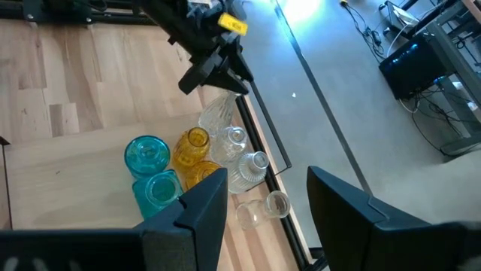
(1) gripper to the amber-yellow vase at pixel (x=191, y=150): go left or go right?
[a] left [b] right
Solution: [a]
(2) gripper to the yellow vase at pixel (x=204, y=168): go left or go right?
[a] left [b] right
Solution: [a]
(3) Ignoring left-right and up-down, how far ahead of the fingers along the approach axis is the yellow vase at pixel (x=204, y=168)?
[a] 26.2 centimeters [b] 8.6 centimeters [c] 12.5 centimeters [d] 18.1 centimeters
Solution: [a]
(4) How far from the camera would you say the amber-yellow vase at pixel (x=191, y=150) is?
[a] 19.2 centimeters [b] 40.5 centimeters [c] 85.5 centimeters
Solution: [b]
